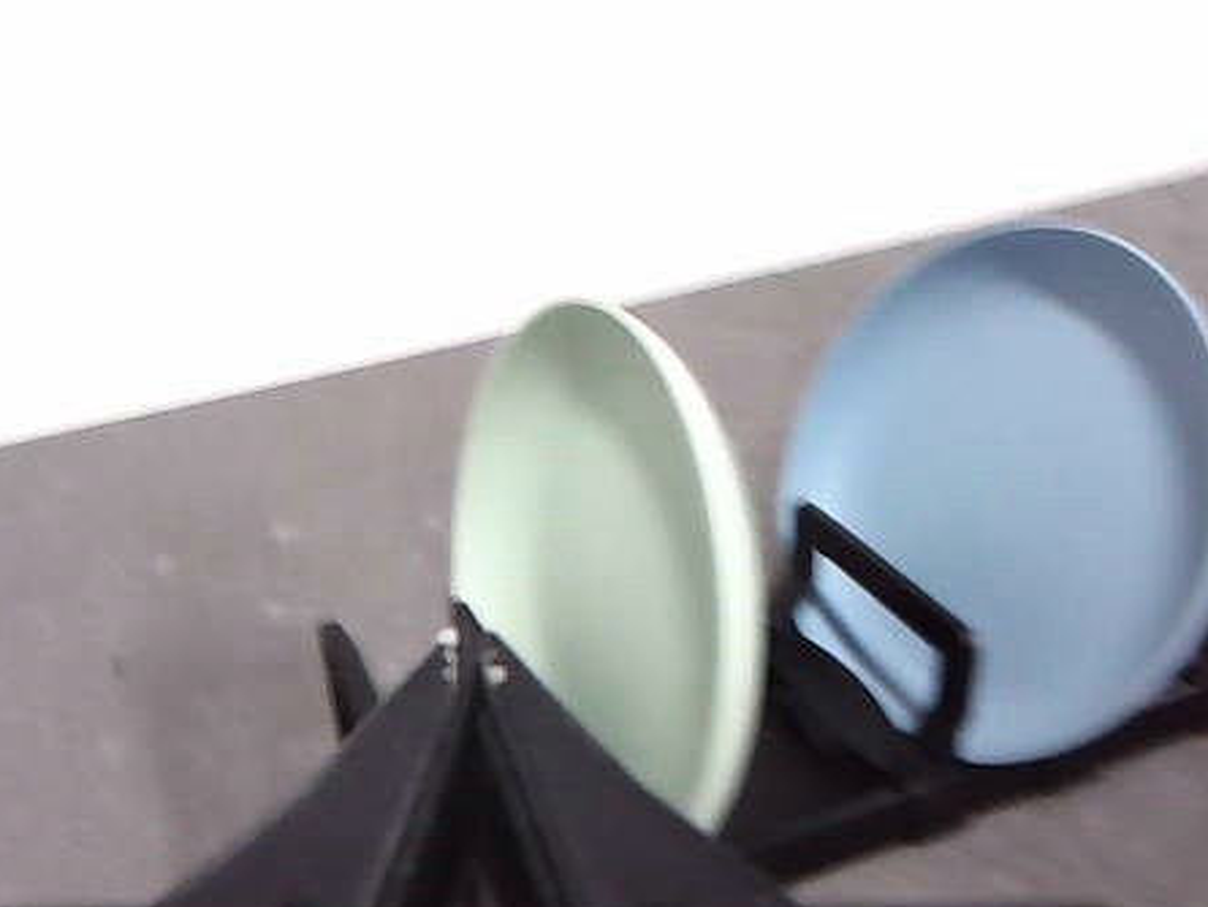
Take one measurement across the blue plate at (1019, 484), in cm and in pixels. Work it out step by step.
Real span: about 18.3 cm
Edges: (888, 289), (1181, 669)
Apparent span = sqrt((1181 - 888)^2 + (669 - 289)^2) = 480 px
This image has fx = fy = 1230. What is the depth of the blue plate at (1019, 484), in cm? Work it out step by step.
Distance = focal length * real span / apparent span = 1230 * 18.3 / 480 = 46.9 cm
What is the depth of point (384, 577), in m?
0.620
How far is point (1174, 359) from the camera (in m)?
0.455
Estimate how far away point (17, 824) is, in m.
0.490
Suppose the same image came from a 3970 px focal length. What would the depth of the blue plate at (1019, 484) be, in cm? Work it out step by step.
Distance = focal length * real span / apparent span = 3970 * 18.3 / 480 = 151.4 cm
